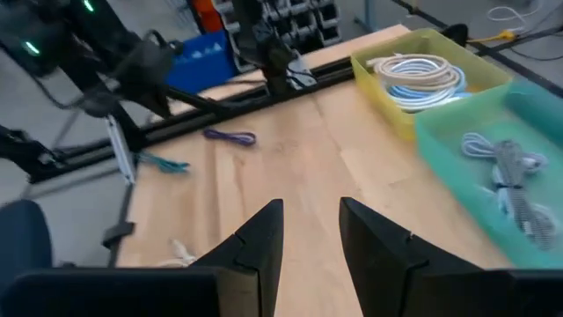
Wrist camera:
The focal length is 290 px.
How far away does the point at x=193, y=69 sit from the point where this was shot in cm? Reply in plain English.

The picture puts the point at x=193, y=69 at a depth of 217.5 cm.

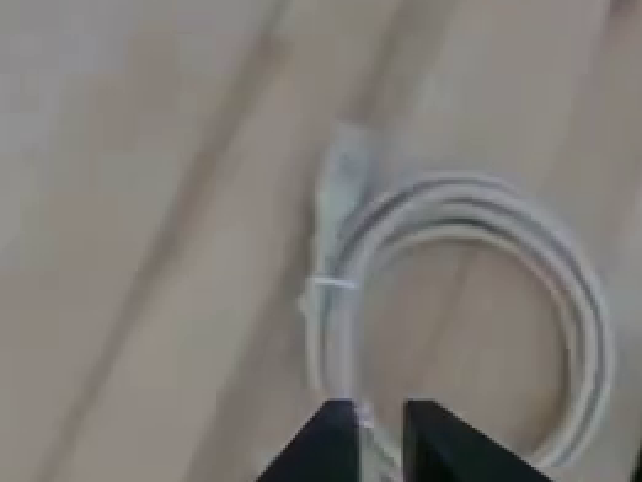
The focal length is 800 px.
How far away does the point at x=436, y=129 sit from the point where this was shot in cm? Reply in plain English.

The picture puts the point at x=436, y=129 at a depth of 35.2 cm.

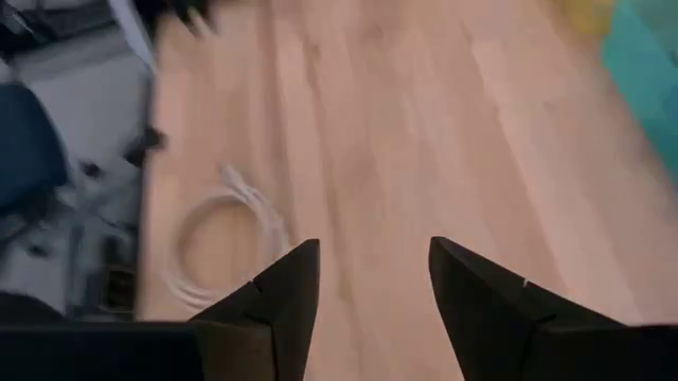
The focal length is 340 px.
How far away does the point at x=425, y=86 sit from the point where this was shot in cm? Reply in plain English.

The picture puts the point at x=425, y=86 at a depth of 39.2 cm.

